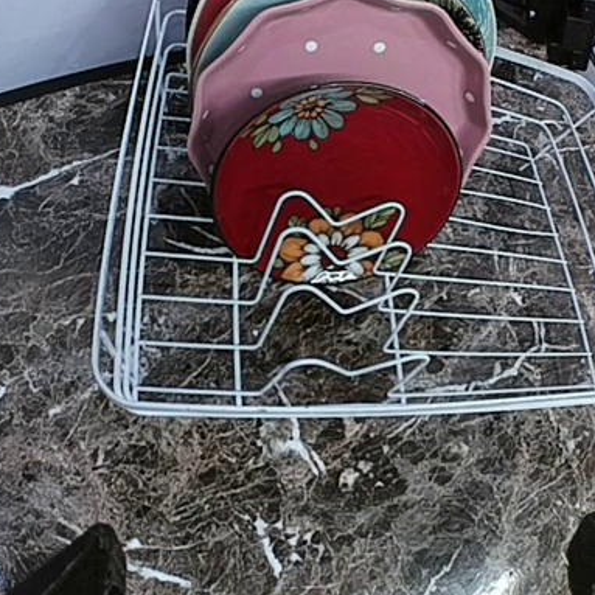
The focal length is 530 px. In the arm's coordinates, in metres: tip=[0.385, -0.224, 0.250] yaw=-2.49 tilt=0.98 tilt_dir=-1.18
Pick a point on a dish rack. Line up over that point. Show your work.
Dish rack: pixel (555, 289)
Where the gripper would land: (206, 545)
Error right in the image ≈ 0.300 m
Error up in the image ≈ 0.220 m
Image right, in the arm's axes = (cos(yaw), sin(yaw)) = (cos(-2.49), sin(-2.49)) = (-0.795, -0.606)
Image up, in the arm's axes = (-sin(yaw), cos(yaw)) = (0.606, -0.795)
Move = error right × image right + error up × image up = 0.300 × (-0.795, -0.606) + 0.220 × (0.606, -0.795) = (-0.105, -0.357) m
Target = tip + move = (0.385, -0.224) + (-0.105, -0.357) = (0.280, -0.581) m
Length of the move = √((-0.105)² + (-0.357)²) = 0.372 m
Lined up before the move (within 0.02 m)? 0.372 ≥ 0.02, so no
